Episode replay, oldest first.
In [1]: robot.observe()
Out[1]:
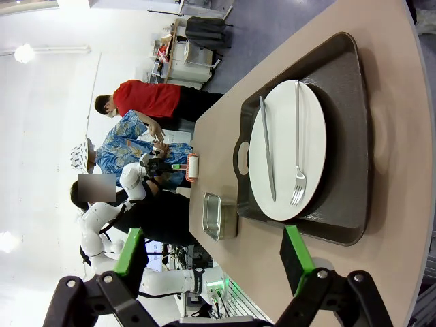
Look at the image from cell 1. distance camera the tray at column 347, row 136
1.0 ft
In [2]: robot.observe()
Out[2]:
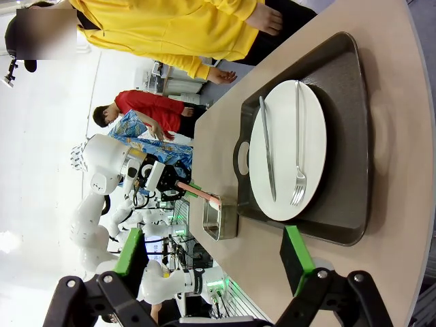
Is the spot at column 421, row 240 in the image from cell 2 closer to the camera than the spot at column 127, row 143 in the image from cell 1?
Yes
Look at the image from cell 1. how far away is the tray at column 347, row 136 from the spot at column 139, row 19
16.1 ft
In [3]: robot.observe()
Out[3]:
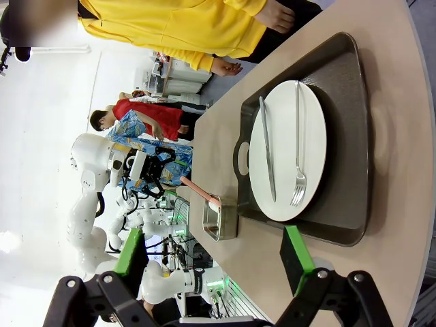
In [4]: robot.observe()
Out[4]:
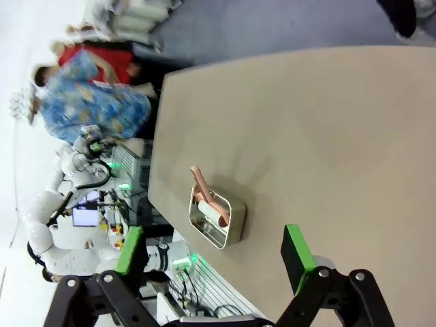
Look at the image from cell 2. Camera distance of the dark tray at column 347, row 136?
1.0 ft
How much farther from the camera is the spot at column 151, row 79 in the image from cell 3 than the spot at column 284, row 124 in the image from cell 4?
12.8 ft
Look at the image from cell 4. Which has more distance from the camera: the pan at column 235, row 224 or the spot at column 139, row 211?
The spot at column 139, row 211
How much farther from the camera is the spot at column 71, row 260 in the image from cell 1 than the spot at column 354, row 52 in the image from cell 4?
12.0 ft
